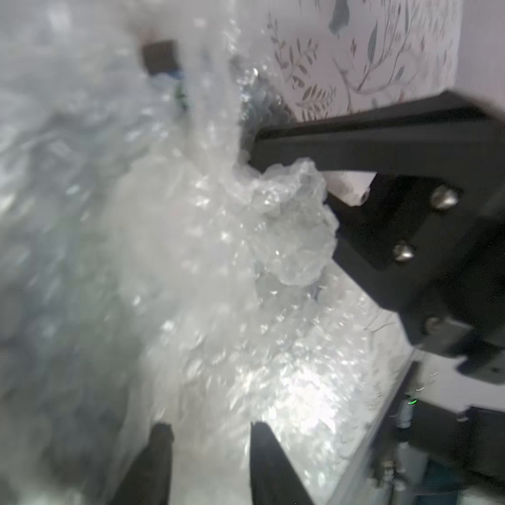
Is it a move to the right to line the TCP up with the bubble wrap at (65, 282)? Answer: no
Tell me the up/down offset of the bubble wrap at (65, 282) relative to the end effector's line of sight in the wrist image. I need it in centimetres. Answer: up: 4.7 cm
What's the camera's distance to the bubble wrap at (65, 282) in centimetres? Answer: around 8.2 cm
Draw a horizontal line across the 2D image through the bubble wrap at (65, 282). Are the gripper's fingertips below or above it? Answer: below
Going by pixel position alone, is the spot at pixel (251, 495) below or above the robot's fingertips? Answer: below
